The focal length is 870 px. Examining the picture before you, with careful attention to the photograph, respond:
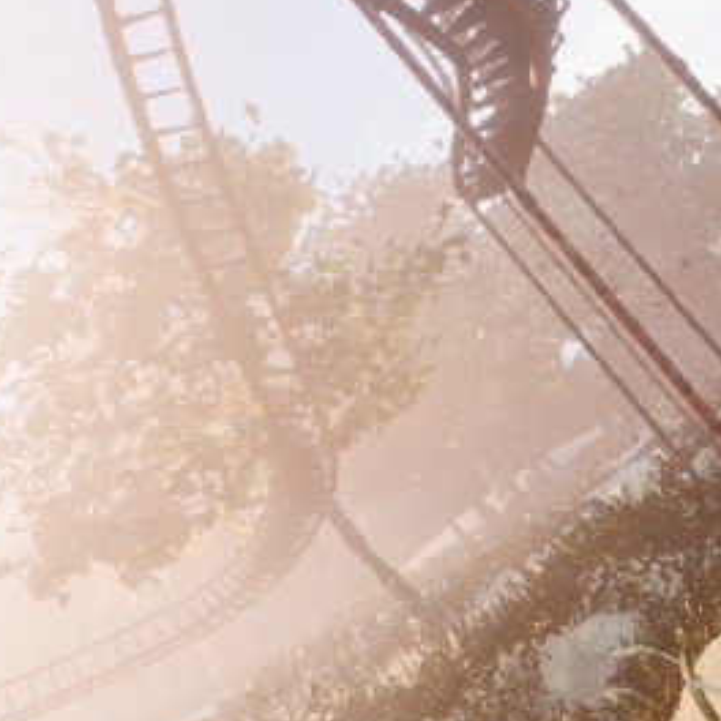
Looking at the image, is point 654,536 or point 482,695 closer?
point 482,695

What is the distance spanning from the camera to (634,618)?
15.1 metres

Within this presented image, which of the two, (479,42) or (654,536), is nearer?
(479,42)

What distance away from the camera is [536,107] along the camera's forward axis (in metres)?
15.5

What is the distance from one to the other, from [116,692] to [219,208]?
63.0 metres

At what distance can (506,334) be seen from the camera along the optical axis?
7549 cm

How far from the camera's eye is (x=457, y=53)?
520 inches

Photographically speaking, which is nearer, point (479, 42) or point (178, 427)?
point (479, 42)

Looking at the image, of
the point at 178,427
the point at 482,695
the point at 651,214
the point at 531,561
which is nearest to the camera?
the point at 482,695

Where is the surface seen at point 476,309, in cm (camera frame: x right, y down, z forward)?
(1102, -473, 7887)

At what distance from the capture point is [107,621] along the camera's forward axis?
8596 centimetres

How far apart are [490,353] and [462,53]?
5807cm

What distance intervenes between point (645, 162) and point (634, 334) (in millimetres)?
72779

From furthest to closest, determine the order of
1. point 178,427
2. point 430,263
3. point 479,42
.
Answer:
point 430,263 → point 178,427 → point 479,42

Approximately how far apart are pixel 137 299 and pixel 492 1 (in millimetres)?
18124

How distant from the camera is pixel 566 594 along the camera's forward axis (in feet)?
55.7

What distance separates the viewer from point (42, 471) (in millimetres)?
33021

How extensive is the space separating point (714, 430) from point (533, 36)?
717cm

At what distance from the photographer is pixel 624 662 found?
14048 mm

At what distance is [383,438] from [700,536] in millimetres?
56792

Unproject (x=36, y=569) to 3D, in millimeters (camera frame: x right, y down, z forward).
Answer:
(-9995, 6635, 31280)

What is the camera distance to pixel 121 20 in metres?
21.7

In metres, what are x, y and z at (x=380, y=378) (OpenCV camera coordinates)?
(1.09, 0.62, 35.15)
